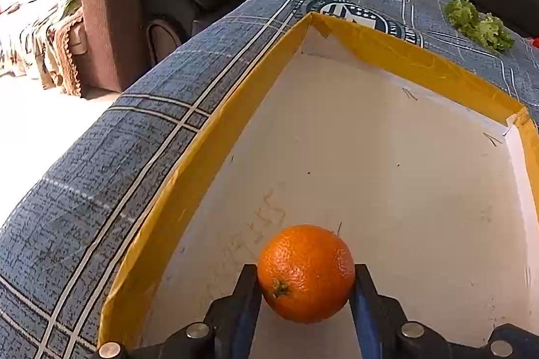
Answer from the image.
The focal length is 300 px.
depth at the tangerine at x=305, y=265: 99 mm
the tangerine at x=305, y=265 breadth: 35 mm
